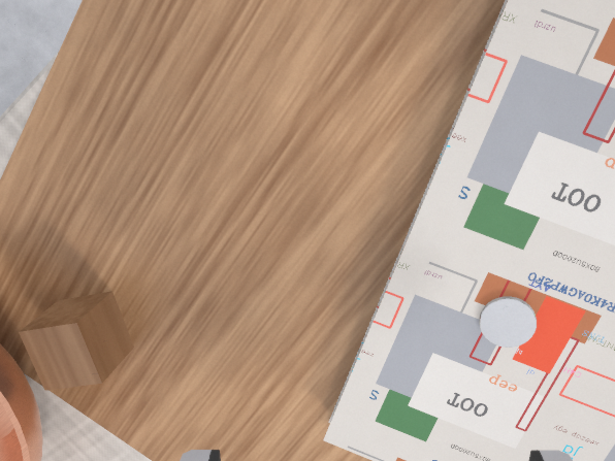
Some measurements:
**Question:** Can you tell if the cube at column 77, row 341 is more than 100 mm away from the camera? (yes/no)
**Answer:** yes

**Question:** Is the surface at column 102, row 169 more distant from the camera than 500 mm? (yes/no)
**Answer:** no

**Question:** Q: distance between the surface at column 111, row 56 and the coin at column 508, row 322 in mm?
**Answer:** As the crow flies, the surface at column 111, row 56 to the coin at column 508, row 322 is 160 mm.

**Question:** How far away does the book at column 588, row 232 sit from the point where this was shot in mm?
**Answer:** The estimated depth of the book at column 588, row 232 from the camera is 192 mm.

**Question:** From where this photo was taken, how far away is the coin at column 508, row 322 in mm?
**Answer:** Measured from the camera, the coin at column 508, row 322 is 206 mm away.

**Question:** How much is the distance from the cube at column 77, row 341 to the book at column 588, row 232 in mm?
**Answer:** As the crow flies, the cube at column 77, row 341 to the book at column 588, row 232 is 178 mm.

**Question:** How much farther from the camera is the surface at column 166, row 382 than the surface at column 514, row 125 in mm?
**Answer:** Compared with the surface at column 514, row 125, the surface at column 166, row 382 is farther from the lens by 78 mm.

